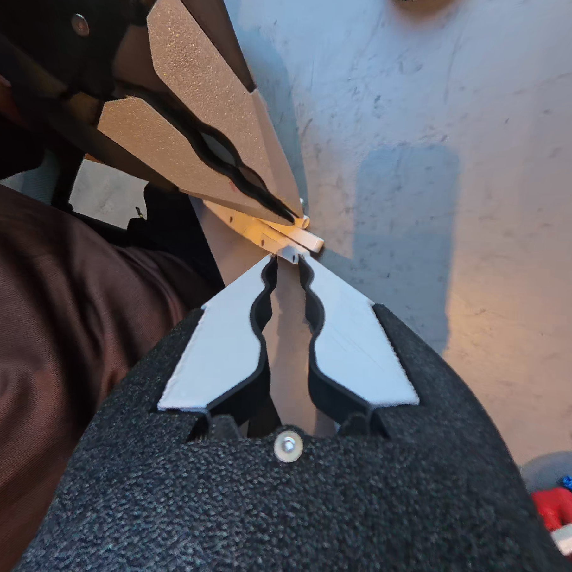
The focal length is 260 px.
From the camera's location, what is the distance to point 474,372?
12.2 cm

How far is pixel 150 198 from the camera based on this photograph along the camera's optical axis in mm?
377

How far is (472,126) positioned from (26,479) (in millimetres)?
343

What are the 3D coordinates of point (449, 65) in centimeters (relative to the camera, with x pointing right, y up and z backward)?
(7.7, 10.3, -11.6)

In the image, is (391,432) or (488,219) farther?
(488,219)

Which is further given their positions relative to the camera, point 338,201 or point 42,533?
point 338,201

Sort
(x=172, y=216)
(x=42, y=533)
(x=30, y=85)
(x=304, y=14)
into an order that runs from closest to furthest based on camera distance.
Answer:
(x=42, y=533) < (x=30, y=85) < (x=304, y=14) < (x=172, y=216)

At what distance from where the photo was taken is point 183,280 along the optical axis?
31.4 centimetres

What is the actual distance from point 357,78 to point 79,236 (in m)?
0.32

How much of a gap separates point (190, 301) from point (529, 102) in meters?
0.30

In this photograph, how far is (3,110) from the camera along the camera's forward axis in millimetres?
270

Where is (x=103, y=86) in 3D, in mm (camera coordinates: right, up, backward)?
(-77, 85, -108)

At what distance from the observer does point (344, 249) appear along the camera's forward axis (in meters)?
0.15

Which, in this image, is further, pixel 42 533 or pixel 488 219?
pixel 488 219

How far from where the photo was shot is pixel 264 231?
16.6cm

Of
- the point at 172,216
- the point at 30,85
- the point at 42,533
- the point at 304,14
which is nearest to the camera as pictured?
the point at 42,533

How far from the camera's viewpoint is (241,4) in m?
0.17

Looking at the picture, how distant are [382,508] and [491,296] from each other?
0.11m

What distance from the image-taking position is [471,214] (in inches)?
4.63

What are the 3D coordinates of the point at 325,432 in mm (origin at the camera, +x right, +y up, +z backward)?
(26, -93, -165)

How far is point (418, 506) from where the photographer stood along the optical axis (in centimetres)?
4.4

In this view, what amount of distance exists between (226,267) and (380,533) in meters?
0.17

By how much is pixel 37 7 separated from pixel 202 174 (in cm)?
7.3
